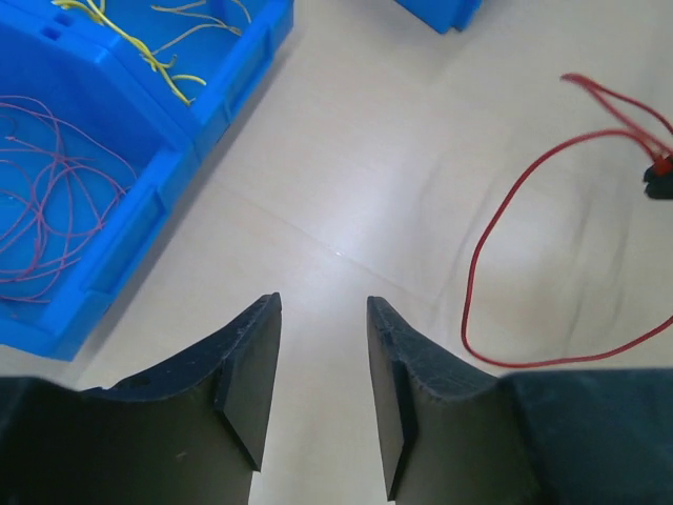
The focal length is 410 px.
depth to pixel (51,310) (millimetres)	222
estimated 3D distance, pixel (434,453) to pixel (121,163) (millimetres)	322
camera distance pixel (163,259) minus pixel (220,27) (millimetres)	-65
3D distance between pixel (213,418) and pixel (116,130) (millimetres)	262
